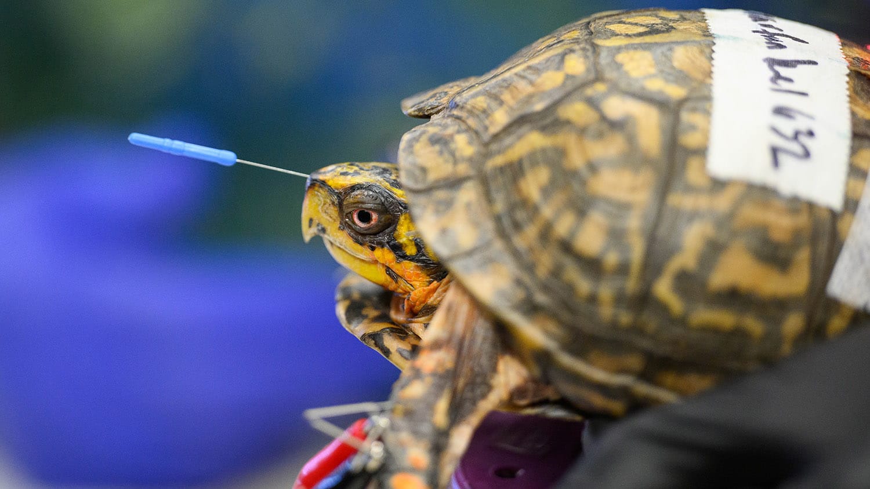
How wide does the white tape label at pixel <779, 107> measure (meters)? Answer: The white tape label at pixel <779, 107> is roughly 0.027 meters across.
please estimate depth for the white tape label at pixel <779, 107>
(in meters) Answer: The image puts the white tape label at pixel <779, 107> at a depth of 0.159 meters.
